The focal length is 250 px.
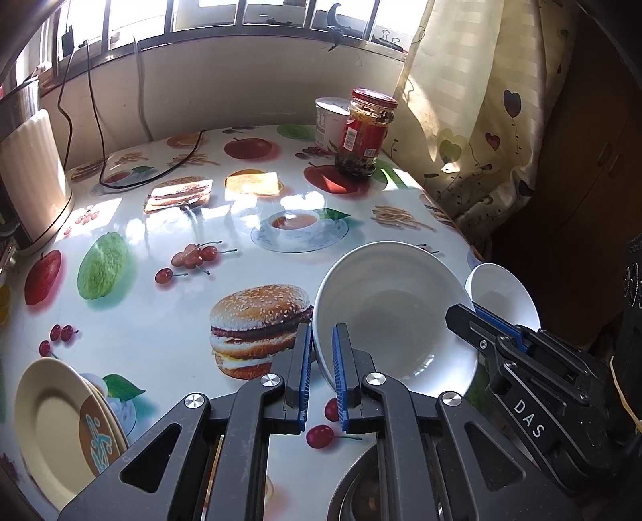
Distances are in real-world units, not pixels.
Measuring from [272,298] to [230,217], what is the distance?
0.12 m

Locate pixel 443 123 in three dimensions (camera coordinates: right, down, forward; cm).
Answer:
(25.3, -29.6, 39.0)

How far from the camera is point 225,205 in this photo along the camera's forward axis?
0.28 meters

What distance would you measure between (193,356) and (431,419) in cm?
17.4

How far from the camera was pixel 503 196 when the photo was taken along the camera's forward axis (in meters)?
0.44

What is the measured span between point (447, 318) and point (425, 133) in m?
0.45

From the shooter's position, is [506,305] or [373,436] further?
[506,305]

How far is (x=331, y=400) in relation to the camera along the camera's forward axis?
0.17 m

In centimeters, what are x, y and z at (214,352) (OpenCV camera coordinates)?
(-8.3, 6.6, 17.5)

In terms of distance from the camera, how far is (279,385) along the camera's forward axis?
7.7cm

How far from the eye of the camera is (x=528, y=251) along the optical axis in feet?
2.16

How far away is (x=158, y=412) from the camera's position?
13.3cm

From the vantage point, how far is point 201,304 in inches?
7.72

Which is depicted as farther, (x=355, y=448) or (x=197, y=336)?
(x=197, y=336)

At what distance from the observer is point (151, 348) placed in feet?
0.53

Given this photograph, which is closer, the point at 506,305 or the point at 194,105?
the point at 506,305

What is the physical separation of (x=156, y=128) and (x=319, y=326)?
1.729 feet
